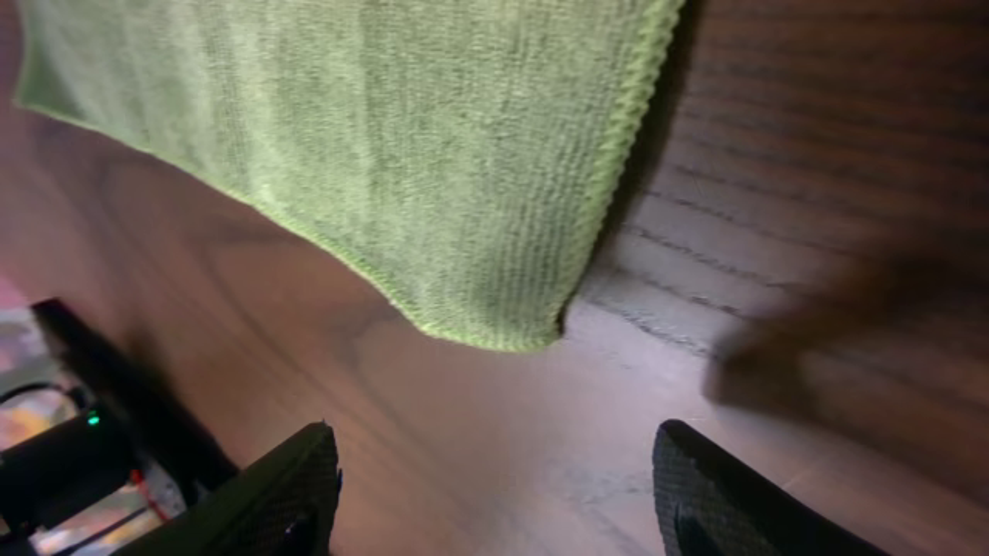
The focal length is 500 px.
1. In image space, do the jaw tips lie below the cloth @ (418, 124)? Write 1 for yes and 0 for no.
1
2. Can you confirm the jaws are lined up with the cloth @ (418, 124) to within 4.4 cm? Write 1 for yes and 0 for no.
0
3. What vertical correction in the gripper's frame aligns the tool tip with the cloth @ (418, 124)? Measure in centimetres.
up: 5.4 cm
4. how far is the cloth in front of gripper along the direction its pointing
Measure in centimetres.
5.2 cm
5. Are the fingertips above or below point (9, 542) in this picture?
above
